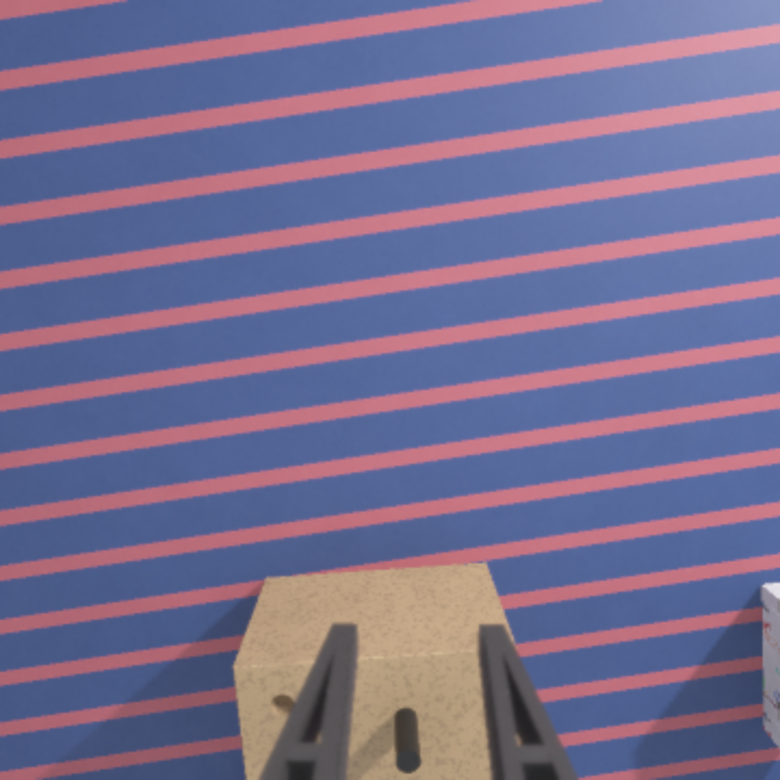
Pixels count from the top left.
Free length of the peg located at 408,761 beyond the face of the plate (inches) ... 0.9
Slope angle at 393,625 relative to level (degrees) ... 90
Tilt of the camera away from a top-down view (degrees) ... 10
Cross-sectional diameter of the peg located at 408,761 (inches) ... 0.4
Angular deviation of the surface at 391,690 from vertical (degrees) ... 90
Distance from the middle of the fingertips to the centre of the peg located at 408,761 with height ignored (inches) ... 4.3
